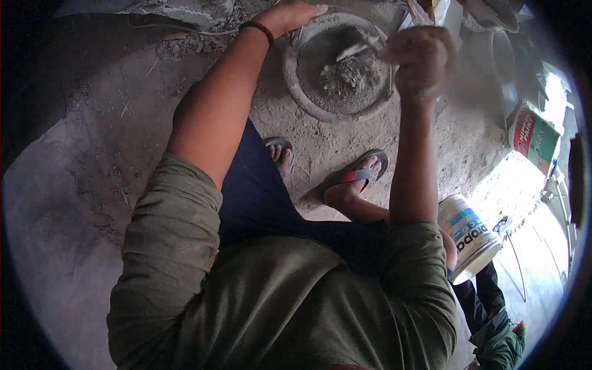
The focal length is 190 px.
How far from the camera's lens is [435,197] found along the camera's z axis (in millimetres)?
250

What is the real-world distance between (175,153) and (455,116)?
2.782 ft

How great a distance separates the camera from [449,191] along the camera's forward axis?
693mm

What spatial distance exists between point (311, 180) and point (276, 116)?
0.249 meters

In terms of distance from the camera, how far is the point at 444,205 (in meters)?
0.702

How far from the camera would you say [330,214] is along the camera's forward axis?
0.736 meters

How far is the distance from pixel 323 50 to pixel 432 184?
34.8cm

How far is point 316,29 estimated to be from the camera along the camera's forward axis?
29.6 centimetres

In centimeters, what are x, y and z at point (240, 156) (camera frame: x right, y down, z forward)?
(-8.7, -4.0, 30.4)

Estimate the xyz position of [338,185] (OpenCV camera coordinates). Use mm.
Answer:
(147, 16, 608)

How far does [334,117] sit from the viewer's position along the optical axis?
0.390 m

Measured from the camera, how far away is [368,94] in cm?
35.1

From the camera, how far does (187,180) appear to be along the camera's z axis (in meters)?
0.172

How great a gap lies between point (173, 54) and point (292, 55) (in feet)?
1.305

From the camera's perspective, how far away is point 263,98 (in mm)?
507

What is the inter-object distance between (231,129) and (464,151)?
0.904m

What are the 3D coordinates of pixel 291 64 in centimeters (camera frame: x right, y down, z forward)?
(-0.3, -22.5, 31.8)
